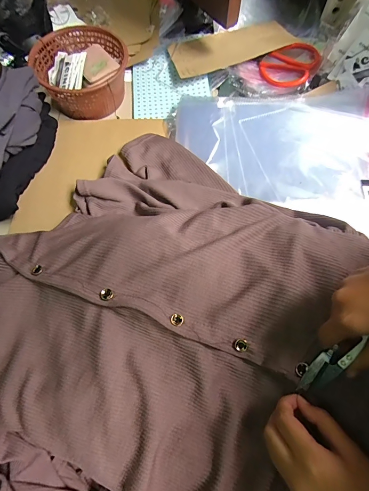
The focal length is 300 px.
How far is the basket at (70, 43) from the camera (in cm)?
61.2
